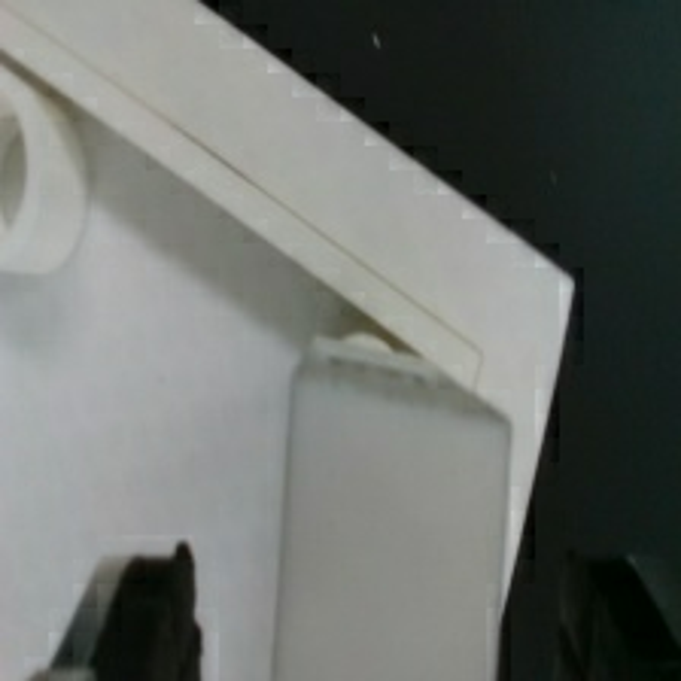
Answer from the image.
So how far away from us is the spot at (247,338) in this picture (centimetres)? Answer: 16.0 cm
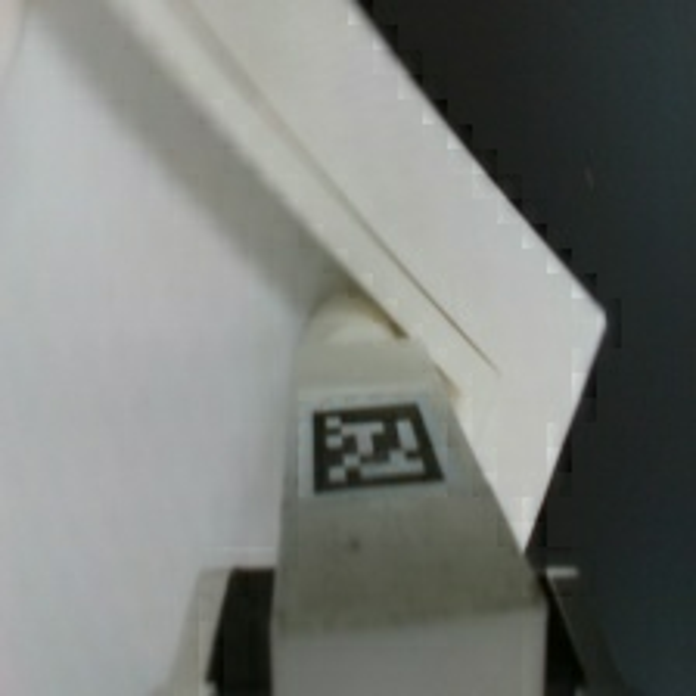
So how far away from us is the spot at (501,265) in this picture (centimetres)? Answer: 11.6 cm
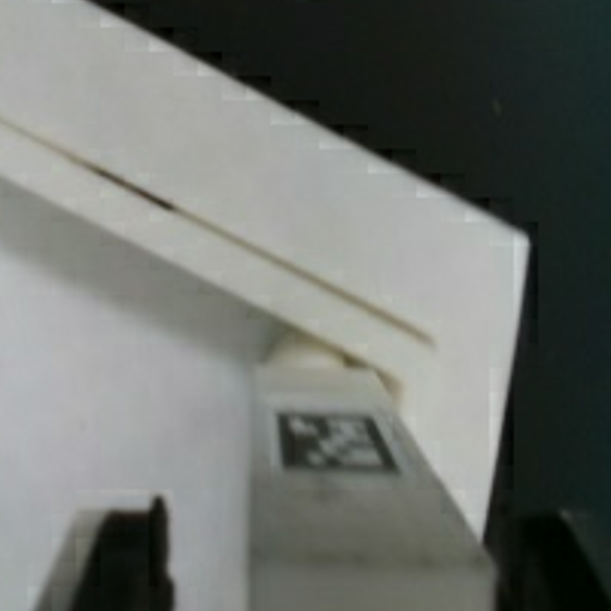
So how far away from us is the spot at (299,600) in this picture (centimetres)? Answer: 6.3 cm
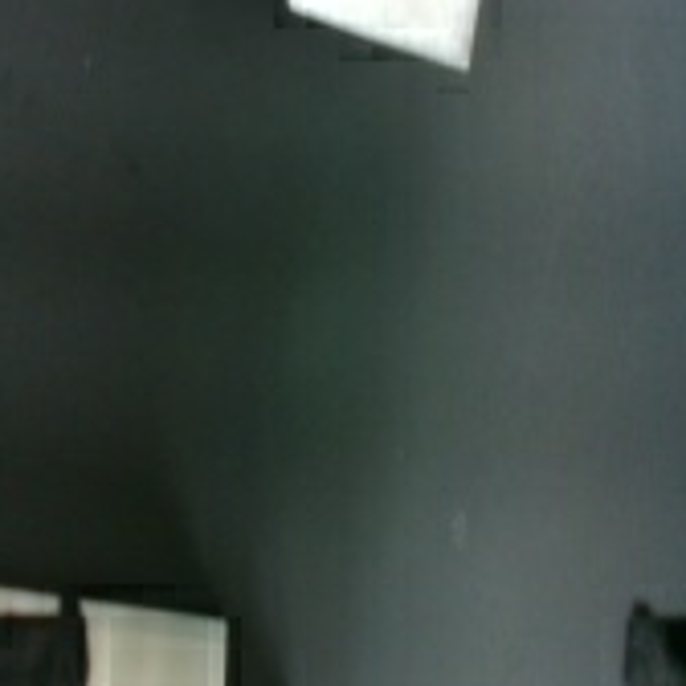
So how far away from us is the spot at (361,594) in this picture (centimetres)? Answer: 16.1 cm
